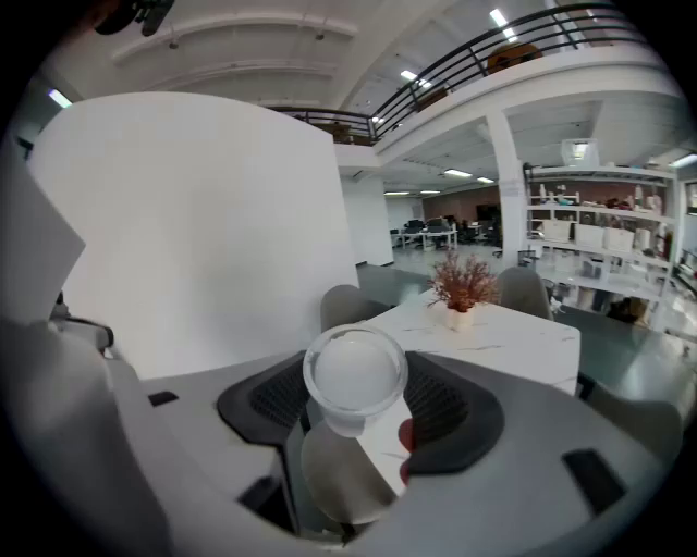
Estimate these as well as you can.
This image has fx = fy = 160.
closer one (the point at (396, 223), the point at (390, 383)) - The point at (390, 383)
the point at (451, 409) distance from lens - 2.0 inches
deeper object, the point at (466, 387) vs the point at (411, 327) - The point at (411, 327)
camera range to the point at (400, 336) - 21.0 inches
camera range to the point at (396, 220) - 191.9 inches
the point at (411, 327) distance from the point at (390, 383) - 21.1 inches
